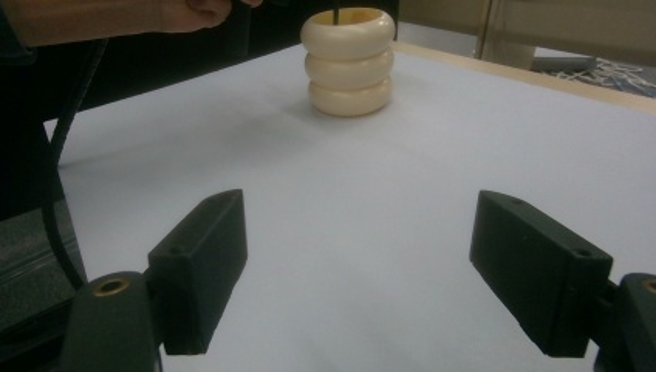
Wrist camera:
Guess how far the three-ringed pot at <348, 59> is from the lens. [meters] Maybe 0.348 m.
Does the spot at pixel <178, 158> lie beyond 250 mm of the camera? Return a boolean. True
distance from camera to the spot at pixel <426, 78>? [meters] Its depth is about 0.462 m.
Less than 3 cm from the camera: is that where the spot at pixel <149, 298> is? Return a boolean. False
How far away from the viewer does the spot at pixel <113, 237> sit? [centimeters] Close to 27.0 cm.
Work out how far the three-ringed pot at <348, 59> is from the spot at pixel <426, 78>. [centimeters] Roughly 16.2 cm.
